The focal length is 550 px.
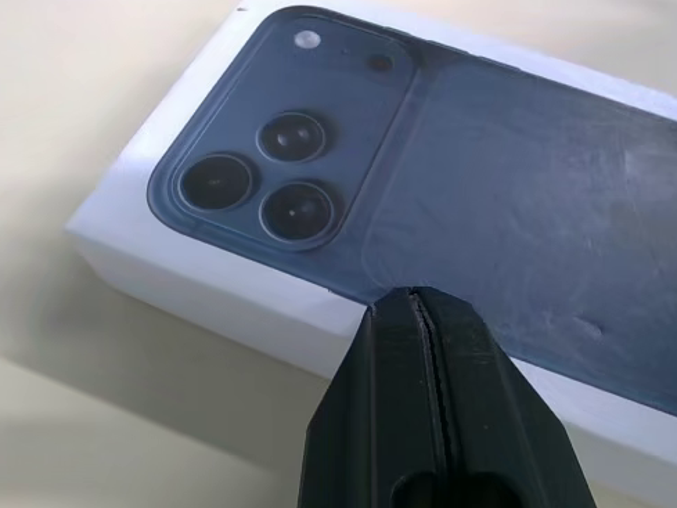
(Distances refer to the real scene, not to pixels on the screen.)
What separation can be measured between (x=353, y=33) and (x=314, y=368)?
3.17 inches

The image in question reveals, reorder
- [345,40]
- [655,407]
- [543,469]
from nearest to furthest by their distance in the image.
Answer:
[543,469], [655,407], [345,40]

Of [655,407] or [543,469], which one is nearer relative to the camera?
[543,469]

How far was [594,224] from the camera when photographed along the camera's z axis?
0.352ft

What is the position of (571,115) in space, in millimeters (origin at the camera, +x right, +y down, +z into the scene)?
(53, -32, 123)

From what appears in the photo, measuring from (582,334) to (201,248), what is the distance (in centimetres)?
7.1

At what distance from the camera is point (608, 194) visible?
0.11m

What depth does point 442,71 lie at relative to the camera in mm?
128

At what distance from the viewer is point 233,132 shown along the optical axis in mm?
116

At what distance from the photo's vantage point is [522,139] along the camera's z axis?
0.389ft

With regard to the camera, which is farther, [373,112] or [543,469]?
[373,112]

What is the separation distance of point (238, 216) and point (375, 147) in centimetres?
3.3

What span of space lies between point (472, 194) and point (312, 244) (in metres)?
0.04

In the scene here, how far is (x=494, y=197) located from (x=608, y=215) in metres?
0.02

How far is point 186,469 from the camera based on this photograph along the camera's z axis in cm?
10.9

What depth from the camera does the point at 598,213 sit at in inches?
4.28

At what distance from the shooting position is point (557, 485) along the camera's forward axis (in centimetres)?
5.7

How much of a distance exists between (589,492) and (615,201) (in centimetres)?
7.1

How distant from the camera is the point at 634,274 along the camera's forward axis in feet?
0.34

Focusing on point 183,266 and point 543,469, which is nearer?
point 543,469

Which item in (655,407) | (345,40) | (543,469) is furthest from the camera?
(345,40)

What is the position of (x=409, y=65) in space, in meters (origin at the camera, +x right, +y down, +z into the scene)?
(0.017, -0.045, 0.128)

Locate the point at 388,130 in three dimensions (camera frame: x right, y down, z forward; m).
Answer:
(0.011, -0.027, 0.118)
